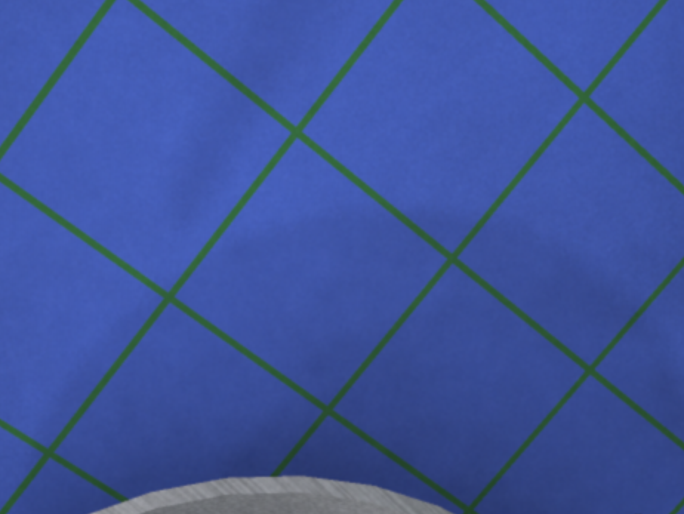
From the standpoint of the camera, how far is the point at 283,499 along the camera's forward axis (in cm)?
13.5

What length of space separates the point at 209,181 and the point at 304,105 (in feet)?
0.07

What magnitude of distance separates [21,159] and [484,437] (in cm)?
10.4

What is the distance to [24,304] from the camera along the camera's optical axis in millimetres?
144

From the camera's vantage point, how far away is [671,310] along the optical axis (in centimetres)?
16.6

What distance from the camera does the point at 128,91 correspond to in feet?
0.46

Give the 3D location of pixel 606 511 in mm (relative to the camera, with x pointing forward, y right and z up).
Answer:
(173, 57, -55)

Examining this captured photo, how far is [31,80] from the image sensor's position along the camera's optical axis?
0.449 feet

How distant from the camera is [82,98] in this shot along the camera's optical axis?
0.456 feet

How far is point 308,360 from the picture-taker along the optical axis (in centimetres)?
15.5

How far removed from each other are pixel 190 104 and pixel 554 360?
0.09 metres

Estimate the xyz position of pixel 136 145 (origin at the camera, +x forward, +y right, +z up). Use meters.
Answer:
(0.142, -0.036, 0.020)

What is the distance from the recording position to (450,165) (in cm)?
15.2

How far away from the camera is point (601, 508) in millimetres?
173

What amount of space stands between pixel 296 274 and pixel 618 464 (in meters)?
0.08

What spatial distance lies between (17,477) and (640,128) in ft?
0.45

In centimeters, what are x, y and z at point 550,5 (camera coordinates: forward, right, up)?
(14.9, 3.8, 4.5)
